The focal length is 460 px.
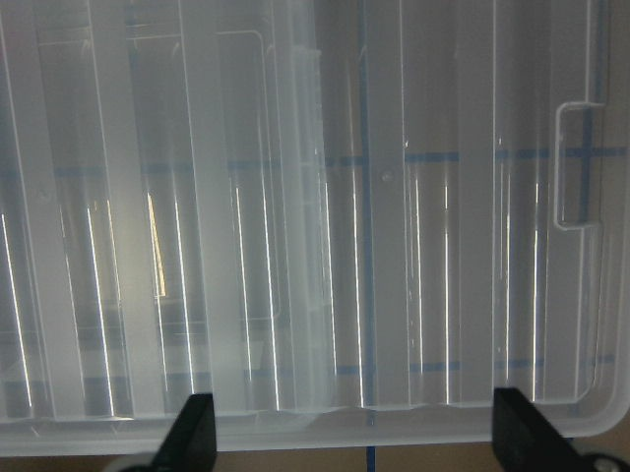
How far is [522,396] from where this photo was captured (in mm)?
138

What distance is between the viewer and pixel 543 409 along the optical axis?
0.31m

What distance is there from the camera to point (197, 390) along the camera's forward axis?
11.76 inches

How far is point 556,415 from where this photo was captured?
0.31 metres

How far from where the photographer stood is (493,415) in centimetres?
14.8

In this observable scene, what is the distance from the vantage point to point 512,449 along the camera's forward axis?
0.13m

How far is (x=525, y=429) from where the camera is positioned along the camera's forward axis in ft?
0.40

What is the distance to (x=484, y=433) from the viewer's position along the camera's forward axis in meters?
0.29
